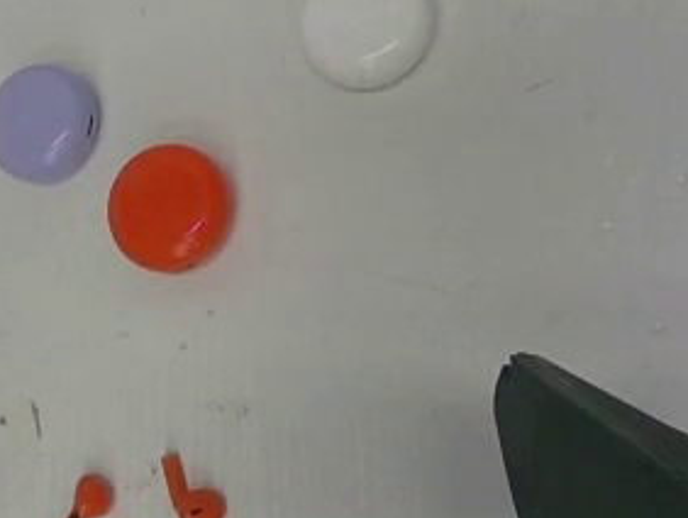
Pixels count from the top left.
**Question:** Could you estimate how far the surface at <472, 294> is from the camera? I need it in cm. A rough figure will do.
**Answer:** 33 cm

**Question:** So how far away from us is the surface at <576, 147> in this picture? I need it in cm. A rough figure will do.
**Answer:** 33 cm

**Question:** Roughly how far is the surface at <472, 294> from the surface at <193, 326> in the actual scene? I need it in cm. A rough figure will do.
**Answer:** 10 cm

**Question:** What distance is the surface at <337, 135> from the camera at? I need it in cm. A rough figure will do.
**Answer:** 36 cm

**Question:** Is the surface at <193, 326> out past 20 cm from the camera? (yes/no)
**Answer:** yes

